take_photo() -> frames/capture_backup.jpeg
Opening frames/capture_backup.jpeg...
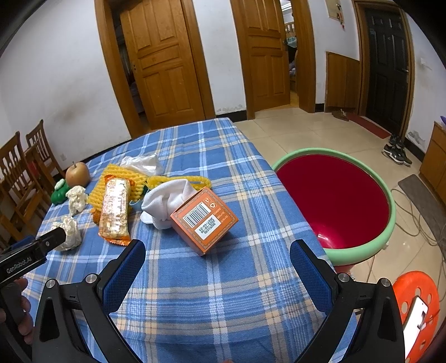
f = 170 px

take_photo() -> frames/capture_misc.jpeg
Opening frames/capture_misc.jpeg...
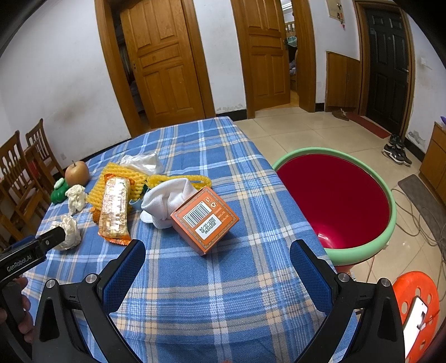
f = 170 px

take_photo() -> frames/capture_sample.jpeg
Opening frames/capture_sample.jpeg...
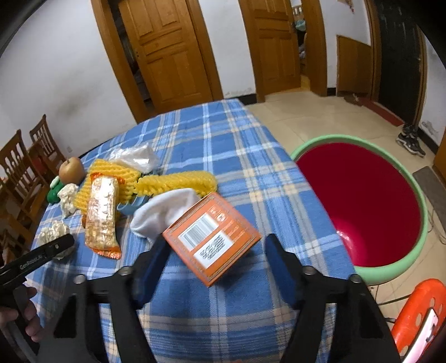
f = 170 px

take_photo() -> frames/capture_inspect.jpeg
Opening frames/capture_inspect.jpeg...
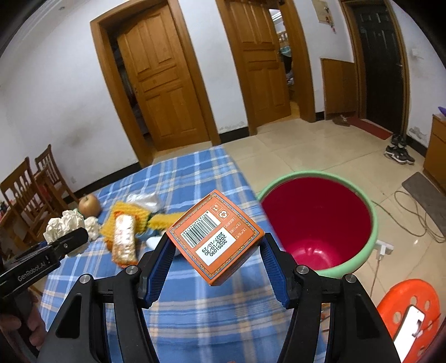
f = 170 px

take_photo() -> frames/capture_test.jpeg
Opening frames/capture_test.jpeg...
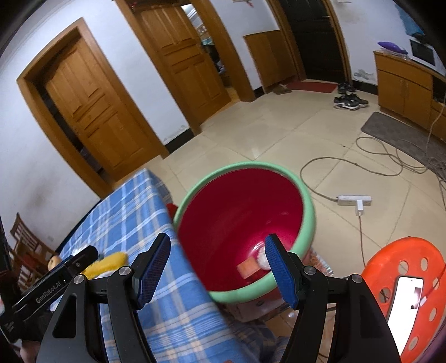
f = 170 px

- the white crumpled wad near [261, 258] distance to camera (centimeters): 40.1
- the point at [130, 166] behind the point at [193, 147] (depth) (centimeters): 28.1
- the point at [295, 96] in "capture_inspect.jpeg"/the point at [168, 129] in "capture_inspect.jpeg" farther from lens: point at [295, 96] in "capture_inspect.jpeg"
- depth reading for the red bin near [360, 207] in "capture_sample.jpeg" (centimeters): 28.2
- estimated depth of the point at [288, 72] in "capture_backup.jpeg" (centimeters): 187.8
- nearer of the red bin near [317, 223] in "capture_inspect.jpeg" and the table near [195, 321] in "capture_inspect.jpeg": table
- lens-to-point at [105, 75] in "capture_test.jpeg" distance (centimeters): 123.0
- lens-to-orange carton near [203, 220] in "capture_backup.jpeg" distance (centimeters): 14.3
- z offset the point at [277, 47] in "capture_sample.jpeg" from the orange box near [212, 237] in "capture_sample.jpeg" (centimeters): 136.5
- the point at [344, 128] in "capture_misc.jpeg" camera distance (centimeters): 147.2
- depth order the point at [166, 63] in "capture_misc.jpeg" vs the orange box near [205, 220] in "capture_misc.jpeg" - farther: point at [166, 63] in "capture_misc.jpeg"
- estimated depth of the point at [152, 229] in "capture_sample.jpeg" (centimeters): 12.6
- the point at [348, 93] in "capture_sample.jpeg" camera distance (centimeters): 156.1
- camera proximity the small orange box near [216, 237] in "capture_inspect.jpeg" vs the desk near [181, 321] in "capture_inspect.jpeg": small orange box
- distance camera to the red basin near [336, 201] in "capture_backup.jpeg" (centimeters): 34.0
